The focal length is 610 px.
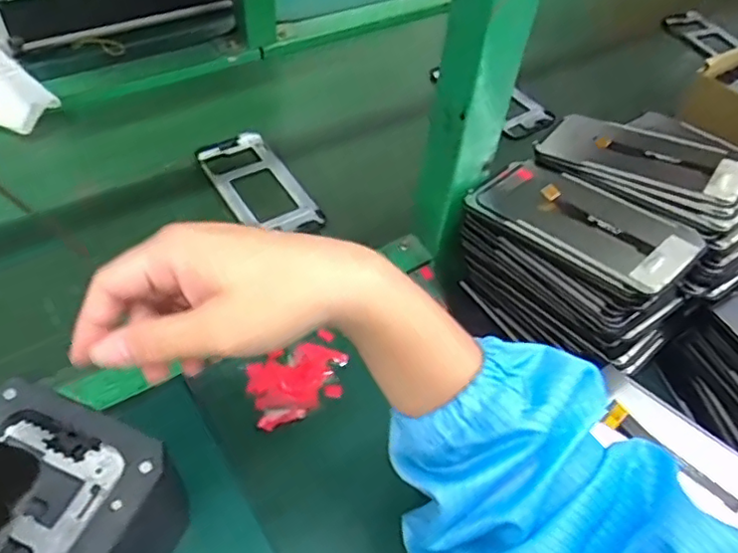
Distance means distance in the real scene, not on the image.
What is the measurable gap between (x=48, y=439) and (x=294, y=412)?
16.8 cm

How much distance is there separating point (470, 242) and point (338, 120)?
386 millimetres

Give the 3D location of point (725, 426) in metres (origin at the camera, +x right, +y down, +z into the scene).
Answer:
(0.265, 0.111, 0.450)

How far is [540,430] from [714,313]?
0.245 metres

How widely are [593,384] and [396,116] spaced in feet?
1.765

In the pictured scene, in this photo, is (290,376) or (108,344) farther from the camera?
(290,376)

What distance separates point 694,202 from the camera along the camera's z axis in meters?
0.445

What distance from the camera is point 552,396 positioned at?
0.967 ft

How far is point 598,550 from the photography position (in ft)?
1.006

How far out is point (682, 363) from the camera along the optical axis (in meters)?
0.482

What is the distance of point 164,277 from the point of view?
294 millimetres

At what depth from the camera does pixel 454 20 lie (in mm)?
405

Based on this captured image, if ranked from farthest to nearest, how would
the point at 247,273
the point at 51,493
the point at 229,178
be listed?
1. the point at 229,178
2. the point at 51,493
3. the point at 247,273

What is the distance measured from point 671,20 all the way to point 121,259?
3.035 ft

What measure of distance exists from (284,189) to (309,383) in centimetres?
23.8

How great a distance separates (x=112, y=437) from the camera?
33.8 centimetres

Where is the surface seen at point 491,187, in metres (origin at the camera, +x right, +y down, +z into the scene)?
(0.103, -0.075, 0.510)

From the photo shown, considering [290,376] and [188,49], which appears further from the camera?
[188,49]

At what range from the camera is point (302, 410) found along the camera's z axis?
451mm

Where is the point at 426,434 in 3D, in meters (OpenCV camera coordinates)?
(0.030, 0.082, 0.317)

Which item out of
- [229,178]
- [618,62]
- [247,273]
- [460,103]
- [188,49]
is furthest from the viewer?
[618,62]

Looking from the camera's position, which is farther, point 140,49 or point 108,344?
point 140,49

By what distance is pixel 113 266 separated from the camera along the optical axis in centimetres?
30.0
